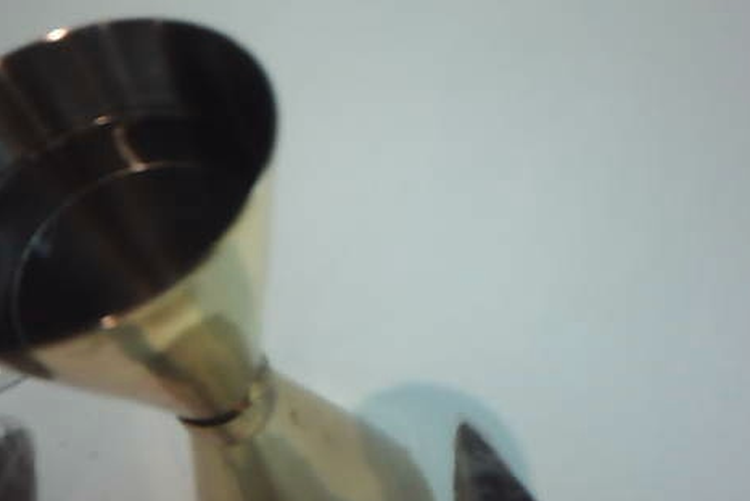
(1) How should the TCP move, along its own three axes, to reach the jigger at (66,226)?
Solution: Left by 2.1 cm, then up by 2.7 cm, then forward by 0.9 cm.
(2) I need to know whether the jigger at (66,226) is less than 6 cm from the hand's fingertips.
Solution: Yes.
